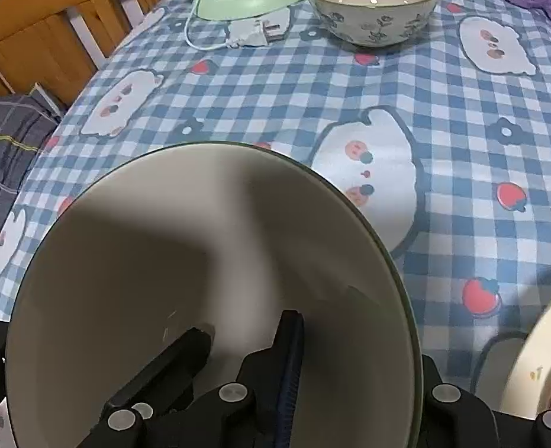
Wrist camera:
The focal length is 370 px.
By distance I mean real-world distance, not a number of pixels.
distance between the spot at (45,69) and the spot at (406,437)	102.3cm
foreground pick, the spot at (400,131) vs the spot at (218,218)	the spot at (218,218)
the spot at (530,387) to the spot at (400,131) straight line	19.5cm
